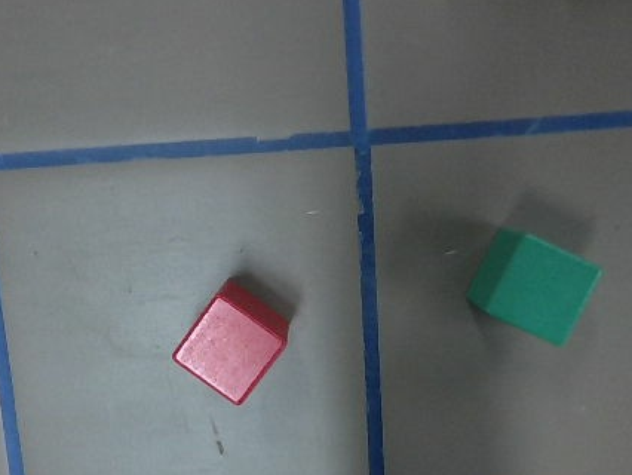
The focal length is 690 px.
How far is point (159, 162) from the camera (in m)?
0.42
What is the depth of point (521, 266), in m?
0.38
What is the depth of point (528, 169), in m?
0.42
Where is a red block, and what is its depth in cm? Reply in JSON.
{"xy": [238, 336], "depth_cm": 38.7}
